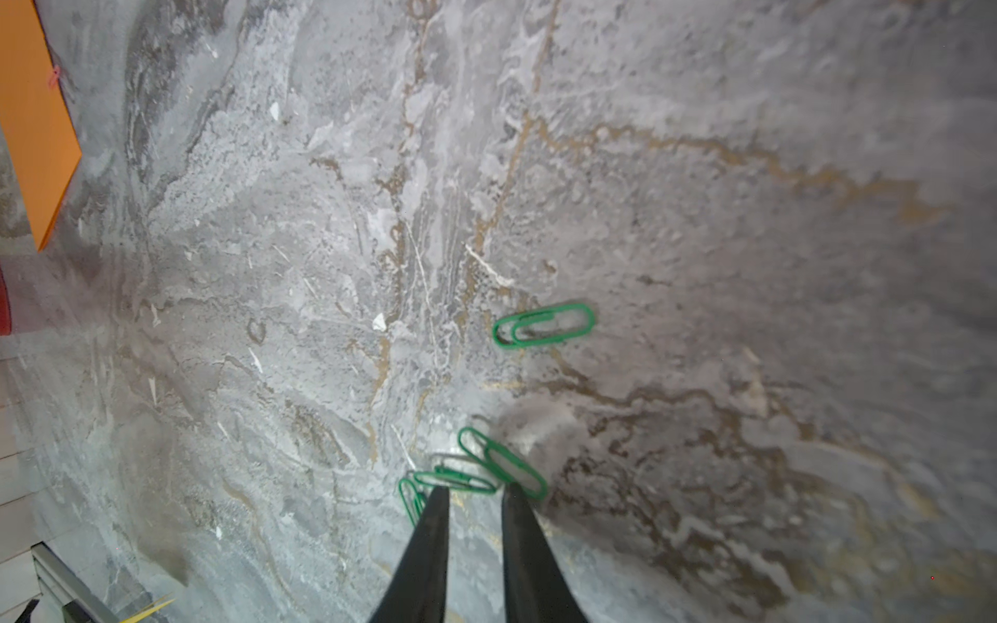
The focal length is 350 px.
Distance from the claw tips to the green paperclip at (535, 316) is estimated at 50 millimeters.
